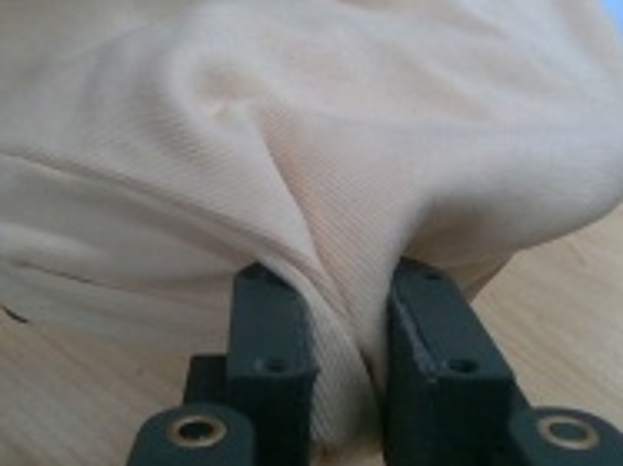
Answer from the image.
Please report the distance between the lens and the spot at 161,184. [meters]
About 0.091 m.
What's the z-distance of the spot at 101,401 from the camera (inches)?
About 9.4 in.
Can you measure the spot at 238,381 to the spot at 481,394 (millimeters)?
About 25 mm.
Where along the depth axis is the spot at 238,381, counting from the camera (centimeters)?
About 7.3 cm.
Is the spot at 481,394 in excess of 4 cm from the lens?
Yes.
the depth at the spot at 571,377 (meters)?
About 0.278 m.
